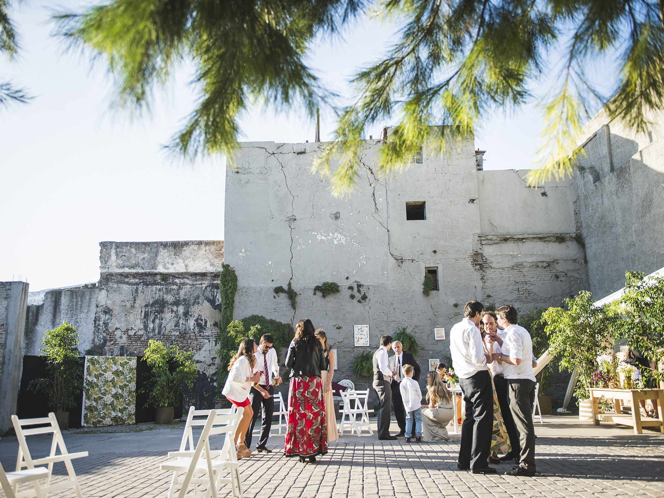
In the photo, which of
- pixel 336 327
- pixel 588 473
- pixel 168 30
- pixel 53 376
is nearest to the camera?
pixel 168 30

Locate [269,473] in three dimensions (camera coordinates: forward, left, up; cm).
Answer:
(521, 65, -233)

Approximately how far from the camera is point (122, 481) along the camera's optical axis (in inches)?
198

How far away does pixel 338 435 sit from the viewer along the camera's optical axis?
7.40 metres

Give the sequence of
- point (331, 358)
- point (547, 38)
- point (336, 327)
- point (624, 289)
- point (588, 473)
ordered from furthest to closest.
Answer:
point (336, 327) → point (624, 289) → point (331, 358) → point (588, 473) → point (547, 38)

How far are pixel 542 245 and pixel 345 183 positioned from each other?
495 inches

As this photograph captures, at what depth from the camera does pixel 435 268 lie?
14.4m

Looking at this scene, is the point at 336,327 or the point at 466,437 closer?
the point at 466,437

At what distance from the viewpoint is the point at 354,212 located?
573 inches

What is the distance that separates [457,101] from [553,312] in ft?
24.2

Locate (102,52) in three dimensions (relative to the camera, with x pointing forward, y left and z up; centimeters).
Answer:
(215, 99, 85)

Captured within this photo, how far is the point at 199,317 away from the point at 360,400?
503 centimetres

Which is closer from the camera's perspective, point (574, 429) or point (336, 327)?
point (574, 429)

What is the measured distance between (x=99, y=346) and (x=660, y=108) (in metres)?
14.5

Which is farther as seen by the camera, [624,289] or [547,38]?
[624,289]

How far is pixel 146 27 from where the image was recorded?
2036 mm

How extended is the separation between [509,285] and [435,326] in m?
2.43

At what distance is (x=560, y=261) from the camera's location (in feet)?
47.2

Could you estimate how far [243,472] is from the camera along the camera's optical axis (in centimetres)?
538

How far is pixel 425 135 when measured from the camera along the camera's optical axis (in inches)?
125

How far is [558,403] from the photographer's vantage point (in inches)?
525

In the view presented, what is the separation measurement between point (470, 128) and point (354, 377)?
11178mm

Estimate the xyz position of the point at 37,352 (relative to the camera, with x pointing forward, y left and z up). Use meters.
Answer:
(14.60, 8.62, -3.04)
